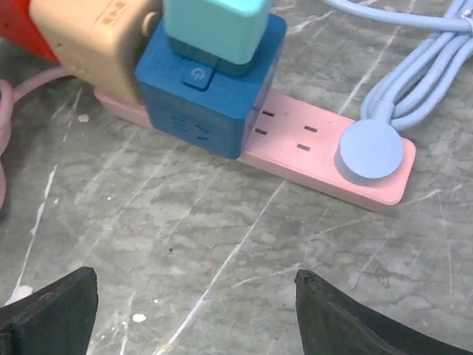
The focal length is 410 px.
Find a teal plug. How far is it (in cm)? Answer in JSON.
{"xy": [215, 28], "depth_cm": 16.9}
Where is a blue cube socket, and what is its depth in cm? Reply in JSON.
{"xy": [204, 104], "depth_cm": 19.7}
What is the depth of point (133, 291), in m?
0.270
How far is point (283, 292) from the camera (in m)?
0.267
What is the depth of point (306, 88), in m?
0.286
